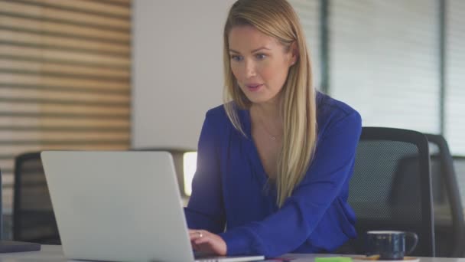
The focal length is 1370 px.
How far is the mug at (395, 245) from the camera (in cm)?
276.3
